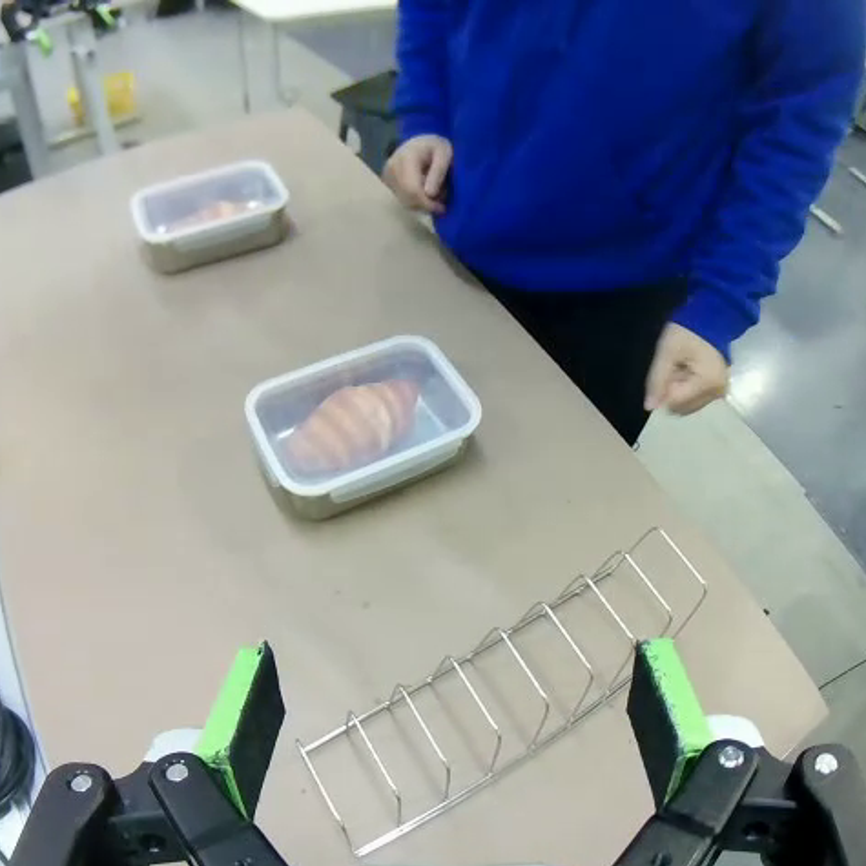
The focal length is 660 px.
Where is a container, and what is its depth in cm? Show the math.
Location: (449, 411)
Edges: (261, 461), (470, 388)
Apparent size = √((470 - 261)² + (461 - 388)²) = 221 px
True size ≈ 19.8 cm
Depth = focal length × true size / apparent size = 660 × 19.8 / 221 = 59.1 cm
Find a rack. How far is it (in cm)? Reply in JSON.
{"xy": [453, 730], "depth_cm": 46.6}
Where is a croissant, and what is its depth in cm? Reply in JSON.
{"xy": [356, 427], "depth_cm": 58.9}
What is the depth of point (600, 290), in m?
0.73
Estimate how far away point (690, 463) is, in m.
1.74
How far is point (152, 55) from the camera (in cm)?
348.3
